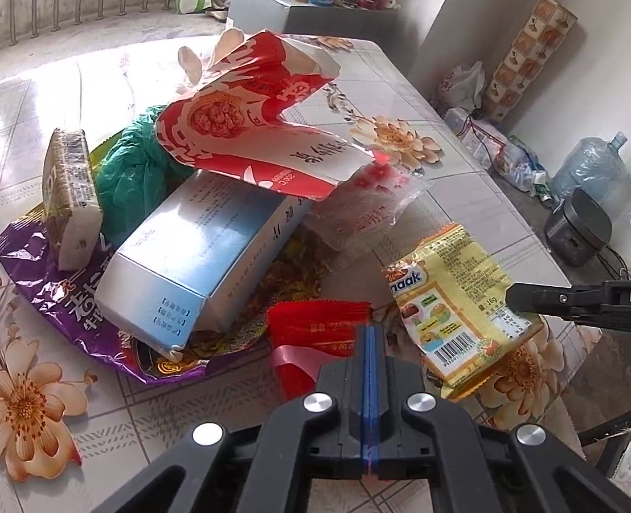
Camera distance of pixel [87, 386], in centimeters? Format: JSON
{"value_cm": 15.8}

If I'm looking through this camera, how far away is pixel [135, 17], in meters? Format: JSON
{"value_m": 1.519}

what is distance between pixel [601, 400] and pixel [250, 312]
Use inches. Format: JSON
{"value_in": 46.1}

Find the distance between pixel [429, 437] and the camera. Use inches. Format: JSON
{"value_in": 2.8}

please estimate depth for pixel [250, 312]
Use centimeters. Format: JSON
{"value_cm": 20.3}

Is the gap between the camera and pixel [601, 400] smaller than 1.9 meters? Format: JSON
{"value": true}

